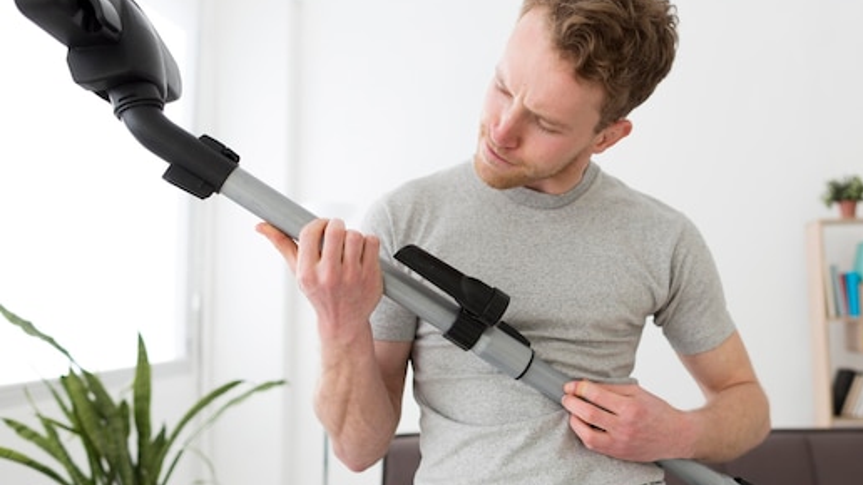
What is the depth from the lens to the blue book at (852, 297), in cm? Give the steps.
Opposite edges: (851, 271), (854, 317)
True span across the view ≈ 20.3 cm
Apparent span = √((854 − 851)² + (317 − 271)²) = 46 px
Focal length ≈ 800 px
Distance = focal length × true span / apparent span = 800 × 20.3 / 46 = 353.0 cm
